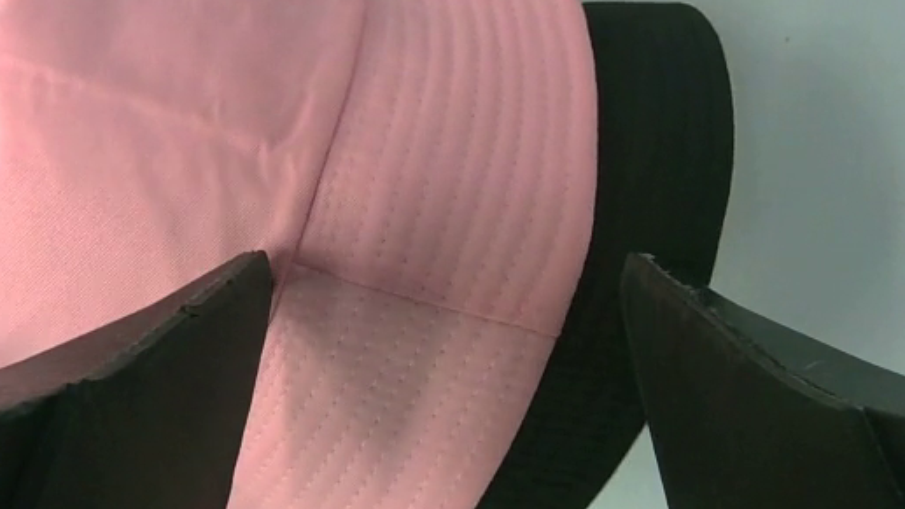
> Scanning the photo from top to bottom, which of the pink hat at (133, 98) or the brim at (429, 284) would you reach last?
the brim
> A horizontal line sweeps up the photo from the bottom edge. Which of the pink hat or the brim does it touch first?
the brim
> Suppose the image were accidentally flipped horizontally. Would the brim then show up to the right or left of the pink hat?
left
> Using pixel coordinates with the origin at the top-left corner, does the brim have a smaller x value than the pink hat?
no
